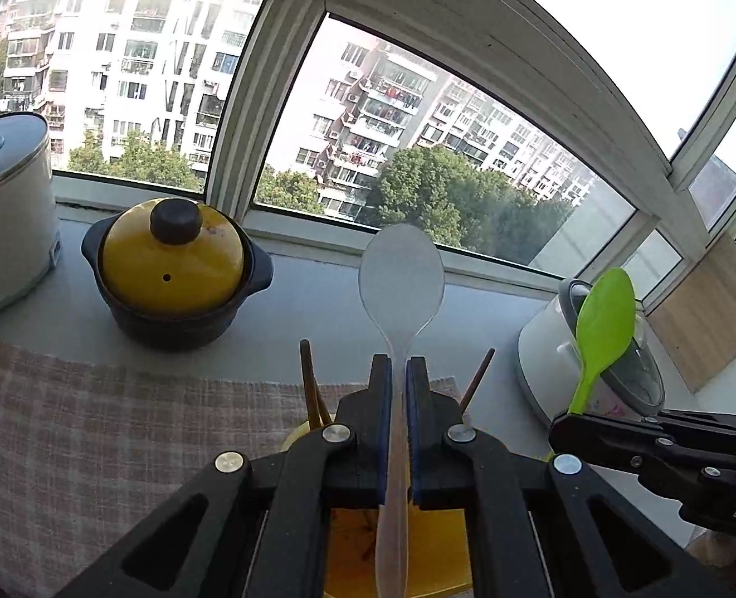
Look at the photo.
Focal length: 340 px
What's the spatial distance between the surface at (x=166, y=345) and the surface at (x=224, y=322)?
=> about 6.6 centimetres
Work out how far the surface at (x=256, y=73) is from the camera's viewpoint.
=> about 29.0 centimetres
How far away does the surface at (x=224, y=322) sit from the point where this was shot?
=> about 31.5 centimetres
